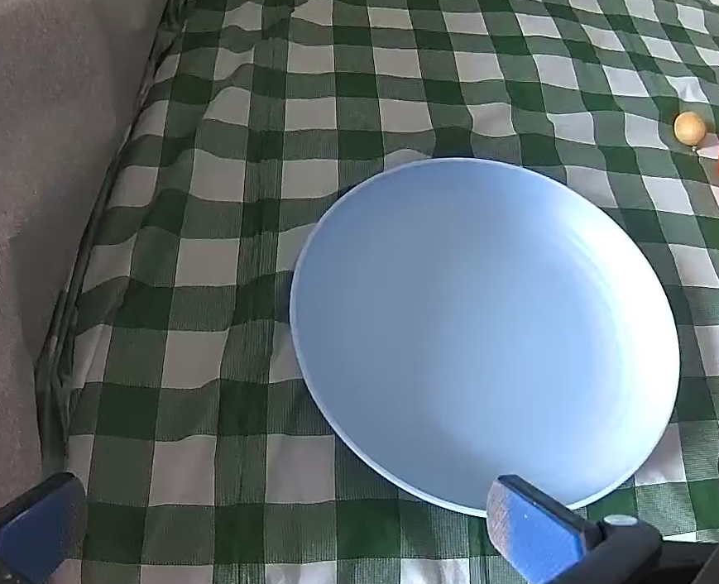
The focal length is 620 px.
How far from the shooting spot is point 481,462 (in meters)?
0.266

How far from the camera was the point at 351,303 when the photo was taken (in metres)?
0.297

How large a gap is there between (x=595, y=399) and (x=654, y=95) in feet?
0.886

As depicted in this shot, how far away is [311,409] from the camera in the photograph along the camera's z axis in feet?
0.896

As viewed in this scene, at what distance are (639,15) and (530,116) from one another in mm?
215

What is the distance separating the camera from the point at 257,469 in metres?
0.257

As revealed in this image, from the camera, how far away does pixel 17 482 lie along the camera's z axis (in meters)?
0.197

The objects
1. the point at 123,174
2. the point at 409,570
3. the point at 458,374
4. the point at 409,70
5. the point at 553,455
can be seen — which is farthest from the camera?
the point at 409,70

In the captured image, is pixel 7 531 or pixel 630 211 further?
pixel 630 211

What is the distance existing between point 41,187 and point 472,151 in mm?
252

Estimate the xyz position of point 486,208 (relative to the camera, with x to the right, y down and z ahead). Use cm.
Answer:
(7.2, -4.7, 33.8)

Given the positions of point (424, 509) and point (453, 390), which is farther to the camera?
point (453, 390)

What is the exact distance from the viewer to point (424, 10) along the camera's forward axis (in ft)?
1.501

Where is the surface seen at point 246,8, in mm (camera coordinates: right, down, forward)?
(-84, -224, 442)

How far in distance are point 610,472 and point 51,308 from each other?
0.888 feet

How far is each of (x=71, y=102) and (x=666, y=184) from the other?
0.368m

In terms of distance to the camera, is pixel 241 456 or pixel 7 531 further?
pixel 241 456

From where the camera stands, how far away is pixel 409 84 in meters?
0.406

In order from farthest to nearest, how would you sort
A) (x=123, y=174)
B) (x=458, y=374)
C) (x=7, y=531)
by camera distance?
(x=123, y=174) → (x=458, y=374) → (x=7, y=531)

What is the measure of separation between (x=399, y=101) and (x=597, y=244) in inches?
6.35

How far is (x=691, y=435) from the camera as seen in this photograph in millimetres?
284

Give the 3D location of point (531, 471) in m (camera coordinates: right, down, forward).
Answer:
(0.080, 0.080, 0.264)

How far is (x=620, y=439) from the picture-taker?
0.267 meters
